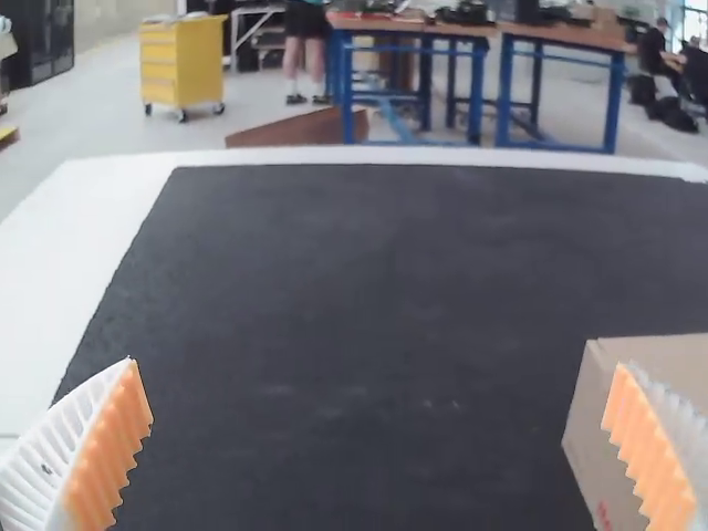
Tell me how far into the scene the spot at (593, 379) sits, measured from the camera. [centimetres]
Estimated at 34.0 centimetres.
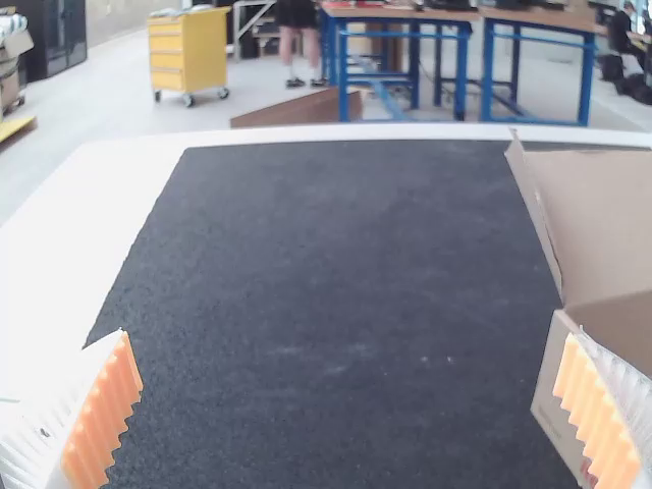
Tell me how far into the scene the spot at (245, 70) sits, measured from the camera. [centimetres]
Estimated at 575.7 centimetres.
